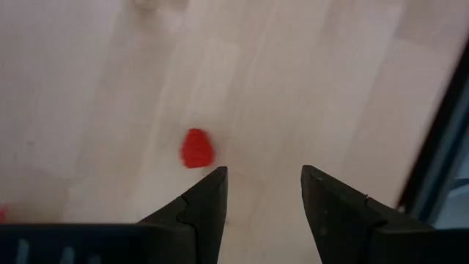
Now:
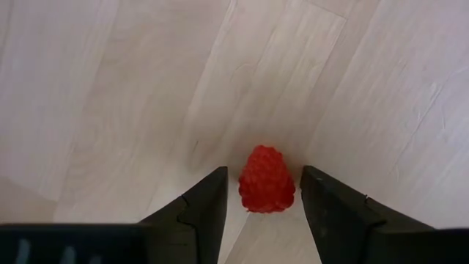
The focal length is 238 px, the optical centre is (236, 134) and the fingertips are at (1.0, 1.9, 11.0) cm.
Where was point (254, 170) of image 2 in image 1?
[190, 143]
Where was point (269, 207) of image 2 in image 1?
[199, 164]
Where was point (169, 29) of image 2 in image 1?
[139, 59]
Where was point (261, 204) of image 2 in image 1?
[194, 163]
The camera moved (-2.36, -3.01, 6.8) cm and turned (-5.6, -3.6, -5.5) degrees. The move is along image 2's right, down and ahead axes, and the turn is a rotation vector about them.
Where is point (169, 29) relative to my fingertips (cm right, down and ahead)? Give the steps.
Match in image 1: (139, 59)
Lens distortion: small
Corrected for the turn = (139, 59) rotated by (5.6, 3.6, 5.5) degrees = (161, 26)
Parallax in x = 161 - 169 = -8 px, too small to triangulate
Depth by eye: about 9.9 cm
Right of the camera = (x - centre x) * depth / focal length = (169 - 236) * 9.9 / 238 = -2.8 cm
Down from the camera = (y - centre y) * depth / focal length = (29 - 134) * 9.9 / 238 = -4.4 cm
Offset = (right, down, depth) - fingertips = (-2.8, -4.4, 9.9) - (1.0, 1.9, 11.0) = (-3.8, -6.3, -1.1) cm
Would closing now pinch that exact spot? no
